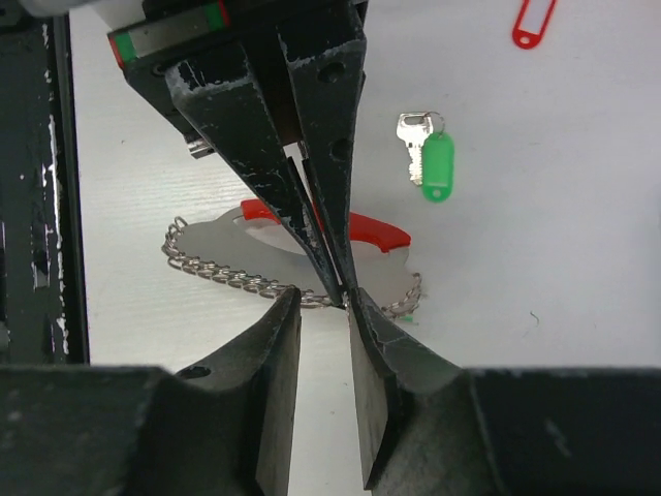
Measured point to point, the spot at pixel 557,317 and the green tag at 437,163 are 133 mm apart.
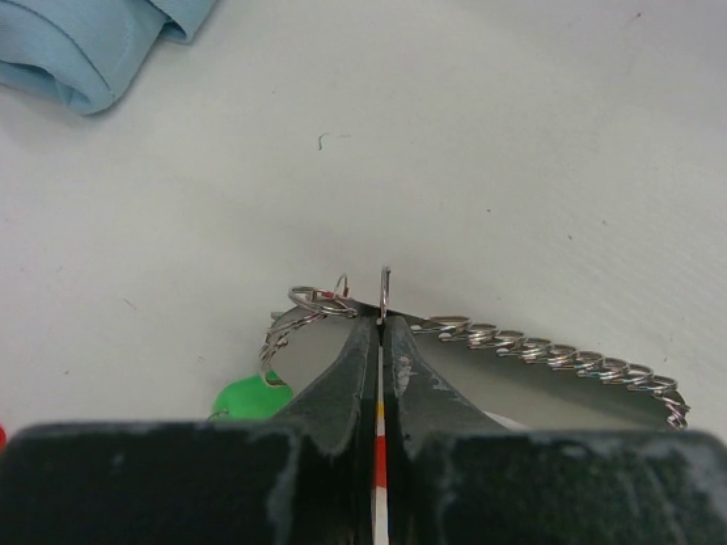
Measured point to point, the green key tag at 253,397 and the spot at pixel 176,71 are 182 mm apart.
